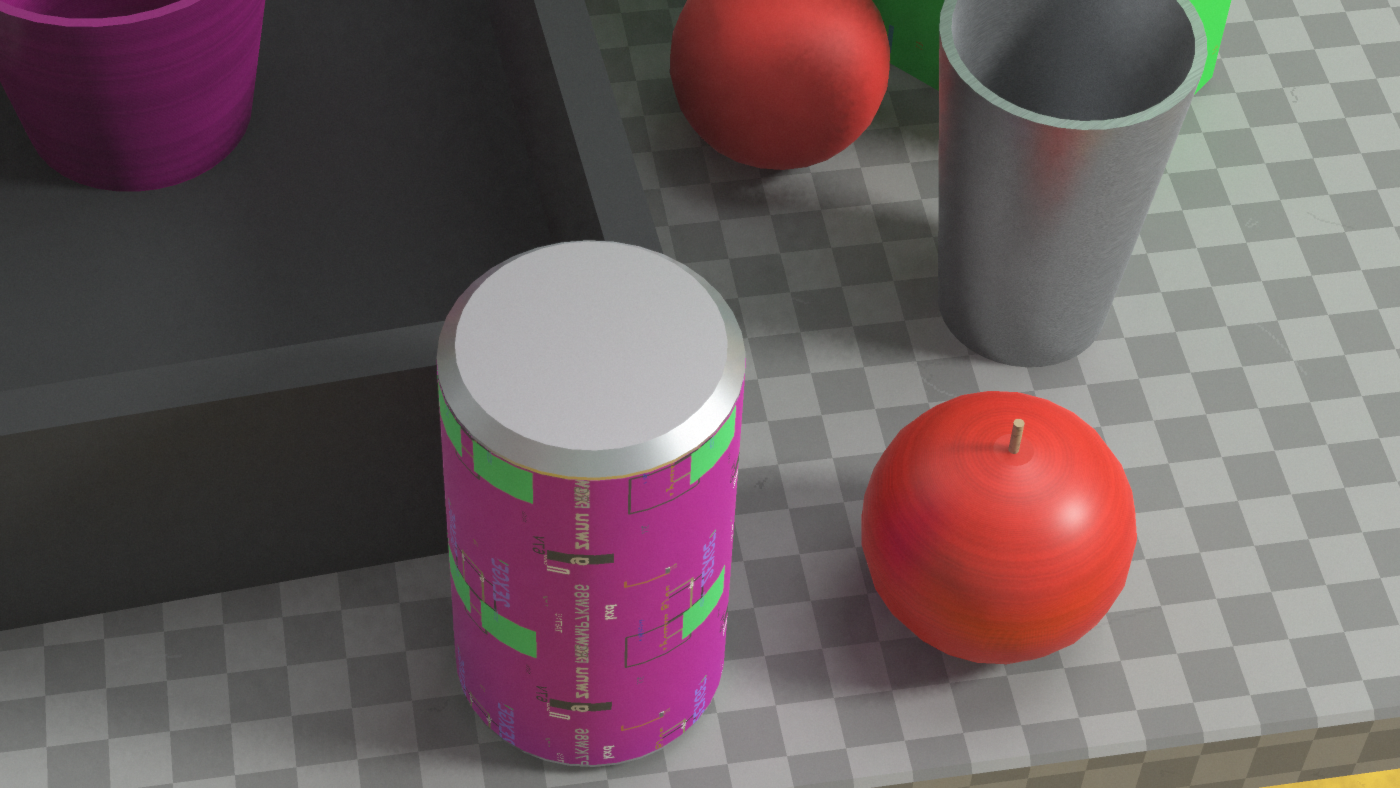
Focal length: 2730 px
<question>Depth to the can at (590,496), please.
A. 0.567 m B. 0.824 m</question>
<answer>A. 0.567 m</answer>
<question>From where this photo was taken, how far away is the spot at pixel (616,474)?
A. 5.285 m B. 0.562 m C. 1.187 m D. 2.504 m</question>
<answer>B. 0.562 m</answer>
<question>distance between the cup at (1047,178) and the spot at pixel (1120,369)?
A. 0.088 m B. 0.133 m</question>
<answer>A. 0.088 m</answer>
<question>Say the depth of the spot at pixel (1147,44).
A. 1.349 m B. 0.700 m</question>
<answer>B. 0.700 m</answer>
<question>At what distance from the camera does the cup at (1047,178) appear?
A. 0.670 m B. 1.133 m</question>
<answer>A. 0.670 m</answer>
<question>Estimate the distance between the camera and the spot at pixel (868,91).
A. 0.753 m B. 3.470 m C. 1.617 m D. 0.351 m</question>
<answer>A. 0.753 m</answer>
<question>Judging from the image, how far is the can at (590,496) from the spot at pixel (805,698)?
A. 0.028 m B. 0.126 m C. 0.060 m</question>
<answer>B. 0.126 m</answer>
